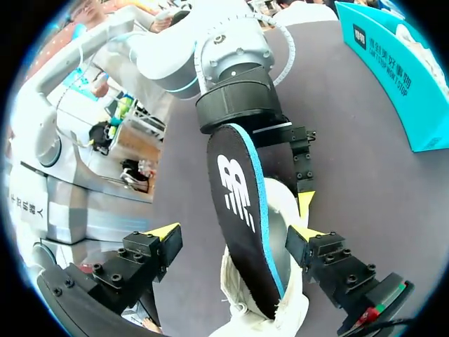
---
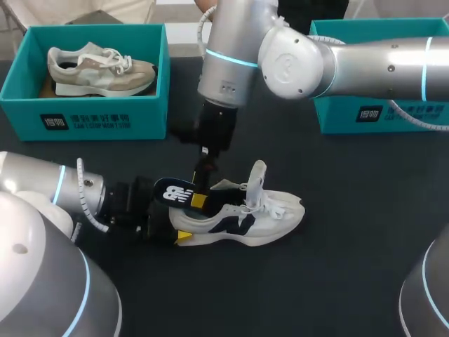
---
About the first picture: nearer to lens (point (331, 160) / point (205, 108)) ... point (205, 108)
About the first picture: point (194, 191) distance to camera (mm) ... 319
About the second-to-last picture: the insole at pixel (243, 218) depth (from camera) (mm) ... 107
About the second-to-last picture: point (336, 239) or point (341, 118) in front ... point (336, 239)
